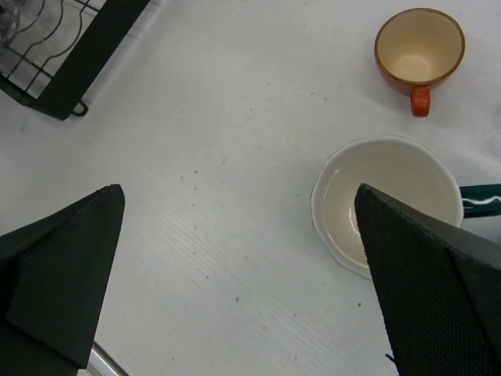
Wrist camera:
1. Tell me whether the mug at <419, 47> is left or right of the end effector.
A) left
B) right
B
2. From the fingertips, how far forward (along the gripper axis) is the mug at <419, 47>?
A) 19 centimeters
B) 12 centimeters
A
